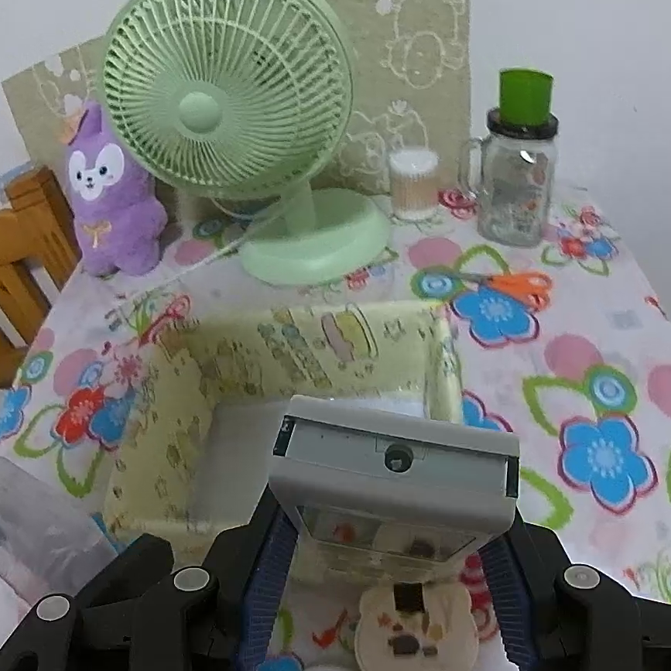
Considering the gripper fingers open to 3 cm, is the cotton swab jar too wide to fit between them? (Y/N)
Y
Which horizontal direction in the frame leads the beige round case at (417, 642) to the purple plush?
left
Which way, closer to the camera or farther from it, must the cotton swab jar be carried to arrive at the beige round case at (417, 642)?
closer
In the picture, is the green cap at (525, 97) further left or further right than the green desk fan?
right
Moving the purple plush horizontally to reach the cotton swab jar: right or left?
right
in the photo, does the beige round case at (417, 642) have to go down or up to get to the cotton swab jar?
up
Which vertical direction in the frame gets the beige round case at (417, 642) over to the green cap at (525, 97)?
up
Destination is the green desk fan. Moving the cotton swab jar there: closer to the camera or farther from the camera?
closer
